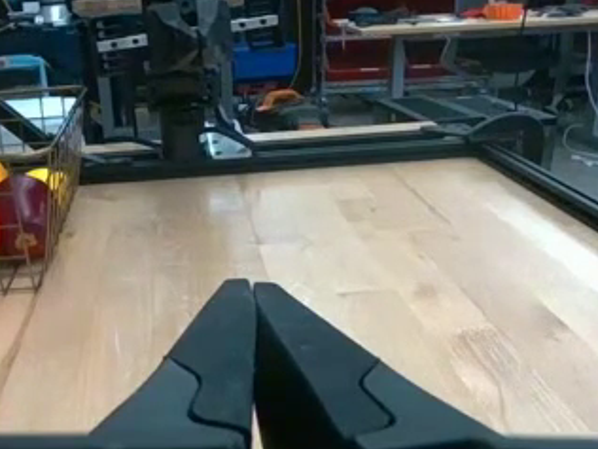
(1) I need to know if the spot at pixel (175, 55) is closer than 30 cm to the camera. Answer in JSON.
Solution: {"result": false}
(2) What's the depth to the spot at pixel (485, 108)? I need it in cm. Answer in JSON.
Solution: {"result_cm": 244}
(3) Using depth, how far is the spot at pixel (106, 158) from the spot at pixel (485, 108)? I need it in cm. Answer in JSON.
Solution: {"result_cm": 195}
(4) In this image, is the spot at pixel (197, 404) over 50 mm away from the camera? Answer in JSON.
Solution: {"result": true}
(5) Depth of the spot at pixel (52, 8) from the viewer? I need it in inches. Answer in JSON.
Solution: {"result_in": 97}
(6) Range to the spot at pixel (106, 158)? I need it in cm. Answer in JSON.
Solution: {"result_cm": 77}
